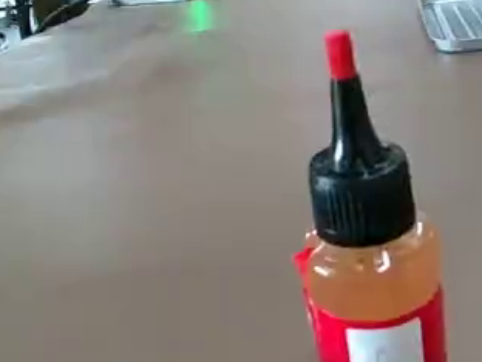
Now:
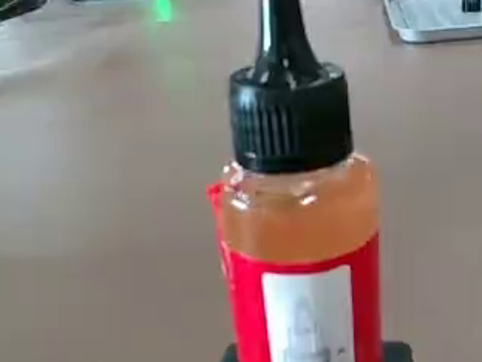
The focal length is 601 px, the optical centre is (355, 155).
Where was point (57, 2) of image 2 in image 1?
[99, 7]
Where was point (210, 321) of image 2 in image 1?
[282, 337]
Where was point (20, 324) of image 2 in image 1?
[111, 338]
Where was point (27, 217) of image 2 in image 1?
[101, 234]
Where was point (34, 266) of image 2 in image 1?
[115, 283]
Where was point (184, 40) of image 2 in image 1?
[226, 49]
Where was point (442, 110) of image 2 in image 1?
out of view
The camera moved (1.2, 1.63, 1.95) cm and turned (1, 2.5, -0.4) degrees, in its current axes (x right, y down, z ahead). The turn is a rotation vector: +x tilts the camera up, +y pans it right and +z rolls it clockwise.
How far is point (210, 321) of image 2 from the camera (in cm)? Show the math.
Match in image 1: (282, 337)
Lens distortion: small
With the camera's turn undone = (282, 337) rotated by (-1, -2.5, 0.4) degrees = (253, 349)
Disparity in x = 253 - 210 = 43 px
Pixels from centre = 253 - 355 = -102 px
Depth = (focal length * move right - pixels from centre * move ahead) / disparity = (601 * 1.2 - (-102) * 1.95) / 43 = (721.2 - (-198.9)) / 43 = 920.1 / 43 = 21.4 cm
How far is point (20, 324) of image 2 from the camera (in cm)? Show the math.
Match in image 1: (111, 338)
Lens distortion: small
With the camera's turn undone = (111, 338) rotated by (-1, -2.5, 0.4) degrees = (77, 351)
Disparity in x = 77 - 20 = 57 px
Pixels from centre = 77 - 355 = -278 px
Depth = (focal length * move right - pixels from centre * move ahead) / disparity = (601 * 1.2 - (-278) * 1.95) / 57 = (721.2 - (-542.1)) / 57 = 1263.3 / 57 = 22.2 cm
